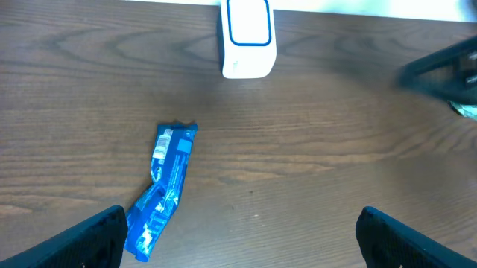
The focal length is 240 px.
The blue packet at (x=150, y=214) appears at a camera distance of 30.4 cm.
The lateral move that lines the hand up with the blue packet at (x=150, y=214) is 11.4 cm to the left.
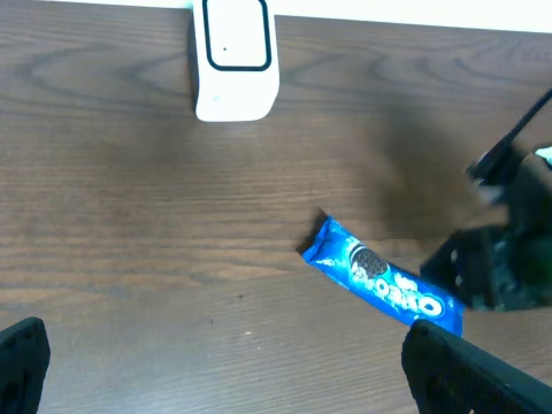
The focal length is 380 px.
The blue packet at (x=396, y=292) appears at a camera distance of 36.3 cm.
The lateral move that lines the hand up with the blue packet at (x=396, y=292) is 16.8 cm to the right.
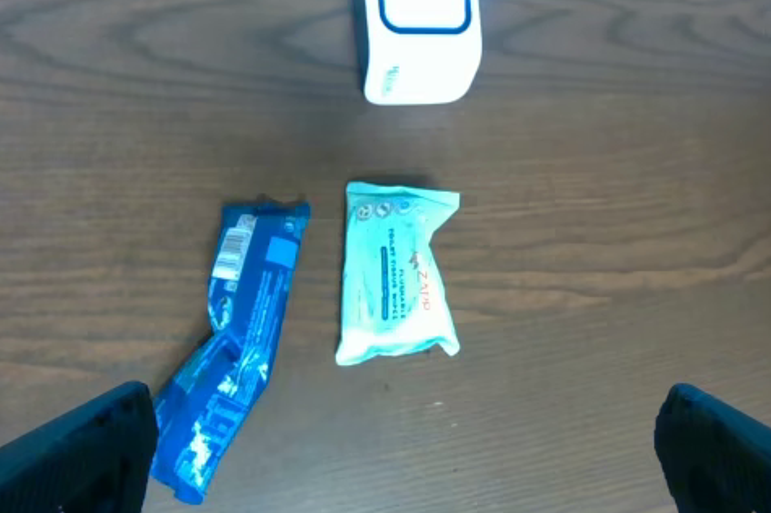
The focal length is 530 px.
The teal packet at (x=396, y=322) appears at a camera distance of 34.2 cm.
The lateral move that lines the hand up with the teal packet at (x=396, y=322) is 0.4 cm to the left.
